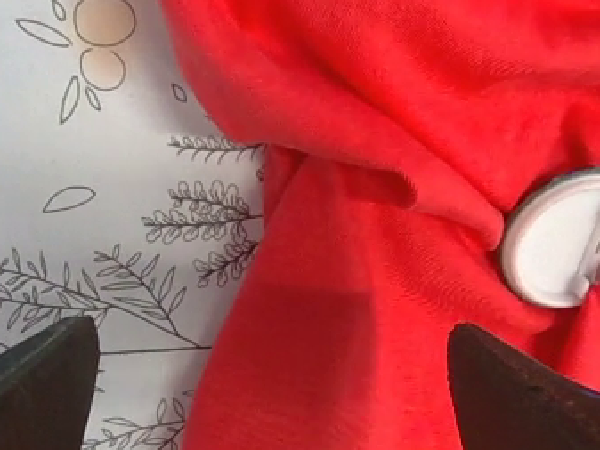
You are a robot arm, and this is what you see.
Tell me the distance from the camera to the red cloth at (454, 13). Use centimetres. A rough figure will do. Number only. -> 14
how far is the red cloth off the gripper centerline, left or right? Use centimetres. A rough figure will do. -> 4 to the right
